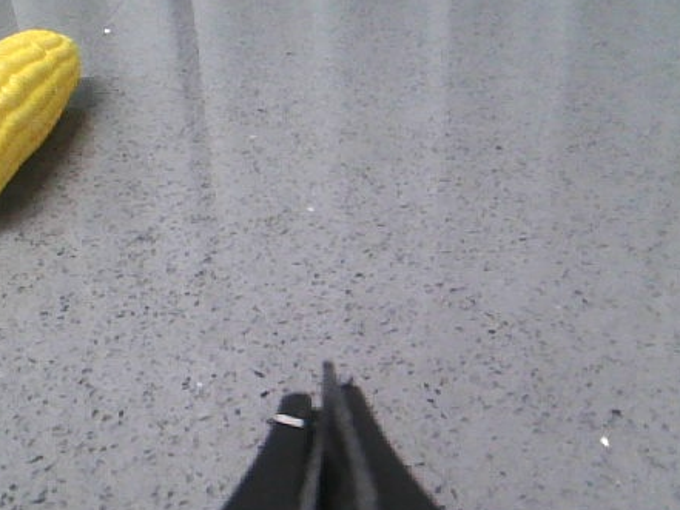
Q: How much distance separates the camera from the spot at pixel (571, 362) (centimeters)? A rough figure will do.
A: 23 cm from the camera.
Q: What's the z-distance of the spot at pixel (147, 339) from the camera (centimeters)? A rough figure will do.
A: 24 cm from the camera.
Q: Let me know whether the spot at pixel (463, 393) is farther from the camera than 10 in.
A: No
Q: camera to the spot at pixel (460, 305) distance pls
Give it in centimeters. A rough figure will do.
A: 25 cm from the camera.
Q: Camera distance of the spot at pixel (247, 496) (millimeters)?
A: Estimated at 84 mm.
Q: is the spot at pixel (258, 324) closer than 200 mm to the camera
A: No
